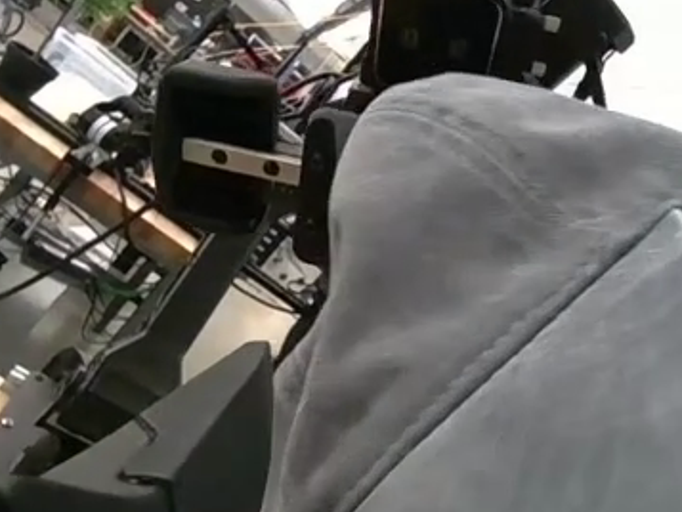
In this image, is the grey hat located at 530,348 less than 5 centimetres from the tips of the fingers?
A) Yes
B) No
A)
